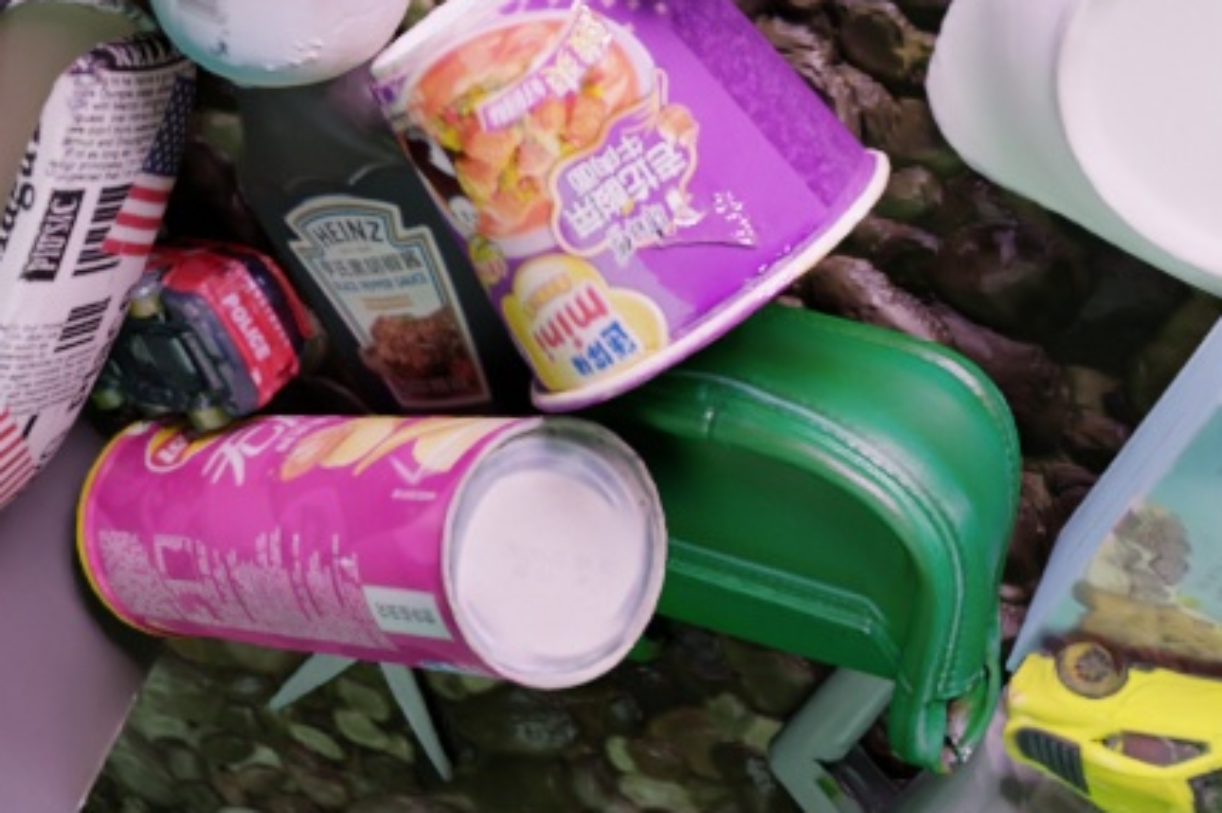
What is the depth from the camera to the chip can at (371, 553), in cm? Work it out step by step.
Opposite edges: (83, 487), (667, 568)
True size parallel to the image plane ≈ 16.8 cm
Size in the image = √((667 − 83)² + (568 − 487)²) = 590 px
Focal length ≈ 2610 px
Distance = focal length × true size / size in the image = 2610 × 16.8 / 590 = 74.3 cm
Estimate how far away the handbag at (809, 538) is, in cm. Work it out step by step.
Opposite edges: (898, 333), (901, 760)
True size parallel to the image plane ≈ 11.9 cm
Size in the image = √((901 − 898)² + (760 − 333)²) = 427 px
Distance = focal length × true size / size in the image = 2610 × 11.9 / 427 = 72.7 cm
